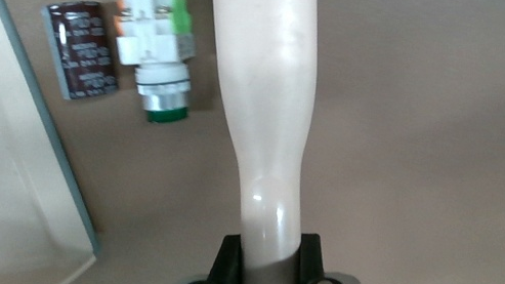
| the small dark block at (83, 51) max extent (centimetres) | 5.2 |
| the beige brush at (262, 17) depth value (centimetres) | 13.2 |
| viewer distance to the small dark block at (83, 51) (centimetres) | 21.7 |
